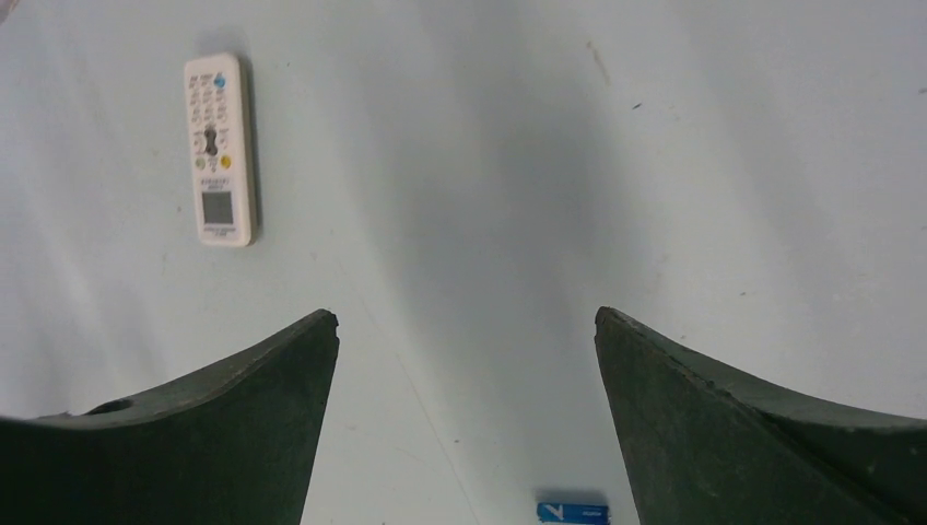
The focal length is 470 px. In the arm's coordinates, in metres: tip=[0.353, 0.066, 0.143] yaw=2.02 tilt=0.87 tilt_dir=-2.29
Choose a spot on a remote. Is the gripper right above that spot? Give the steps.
Remote: pixel (216, 95)
Where the gripper would land: (562, 272)
Offset right in the picture ≈ -0.230 m
Offset up in the picture ≈ 0.114 m
Picture right, in the arm's axes = (cos(yaw), sin(yaw)) = (cos(2.02), sin(2.02)) = (-0.434, 0.901)
Picture up, in the arm's axes = (-sin(yaw), cos(yaw)) = (-0.901, -0.434)
Move = offset right * picture right + offset up * picture up = -0.230 * (-0.434, 0.901) + 0.114 * (-0.901, -0.434) = (-0.003, -0.257) m
Target = tip + move = (0.353, 0.066) + (-0.003, -0.257) = (0.350, -0.191) m
Length of the move = sqrt((-0.003)^2 + (-0.257)^2) = 0.257 m
Lined up (within 0.02 m)? 0.257 >= 0.02, so no
